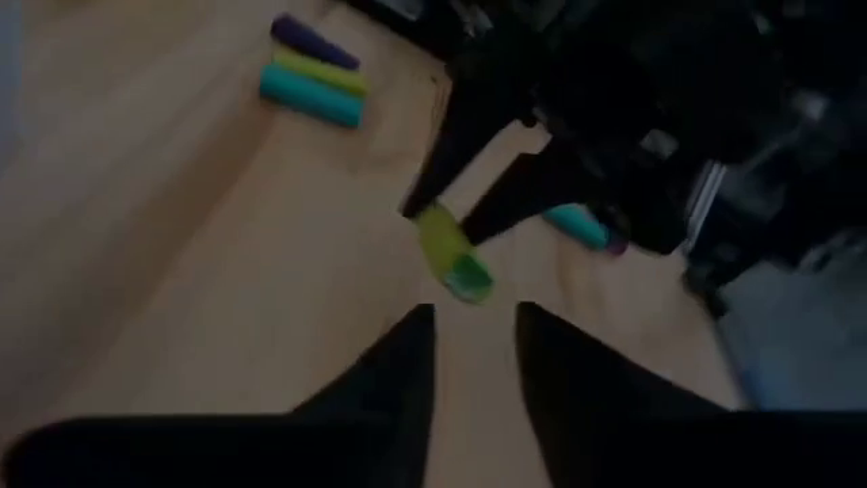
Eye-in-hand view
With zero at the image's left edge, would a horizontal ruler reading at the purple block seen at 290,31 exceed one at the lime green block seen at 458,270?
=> No.
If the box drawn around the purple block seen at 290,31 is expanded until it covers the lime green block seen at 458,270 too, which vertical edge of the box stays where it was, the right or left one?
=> Left.
